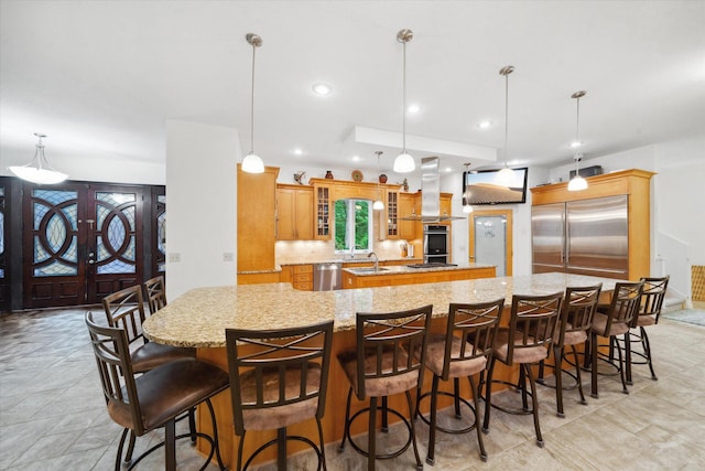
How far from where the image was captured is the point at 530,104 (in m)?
3.14

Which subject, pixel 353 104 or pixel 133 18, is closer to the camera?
pixel 133 18

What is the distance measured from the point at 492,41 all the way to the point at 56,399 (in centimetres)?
469

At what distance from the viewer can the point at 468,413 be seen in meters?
2.09

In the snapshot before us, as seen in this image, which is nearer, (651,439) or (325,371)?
(325,371)

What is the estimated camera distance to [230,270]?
366cm

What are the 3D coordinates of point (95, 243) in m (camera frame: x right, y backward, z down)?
(-5.04, -5.24, 0.15)

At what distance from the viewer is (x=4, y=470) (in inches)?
63.3

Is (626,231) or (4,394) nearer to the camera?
(4,394)

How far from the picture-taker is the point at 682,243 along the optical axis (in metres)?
4.97

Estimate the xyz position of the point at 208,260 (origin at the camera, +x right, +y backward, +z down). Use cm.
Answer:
(-191, -355, 34)

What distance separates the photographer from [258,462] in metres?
1.61

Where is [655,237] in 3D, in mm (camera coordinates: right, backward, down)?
(5063, -4461, 37)

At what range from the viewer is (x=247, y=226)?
12.7 ft

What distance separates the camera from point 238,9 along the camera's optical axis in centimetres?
182

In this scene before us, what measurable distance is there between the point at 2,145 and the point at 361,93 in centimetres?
600

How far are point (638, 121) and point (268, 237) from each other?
535 cm

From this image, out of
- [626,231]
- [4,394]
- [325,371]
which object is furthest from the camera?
[626,231]

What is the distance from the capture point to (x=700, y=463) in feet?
5.34

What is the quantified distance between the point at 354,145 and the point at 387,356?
3097 mm

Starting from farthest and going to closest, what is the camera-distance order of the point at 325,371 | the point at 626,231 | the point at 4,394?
the point at 626,231 > the point at 4,394 > the point at 325,371

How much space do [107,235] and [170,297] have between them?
3.34 m

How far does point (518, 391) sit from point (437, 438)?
3.38 ft
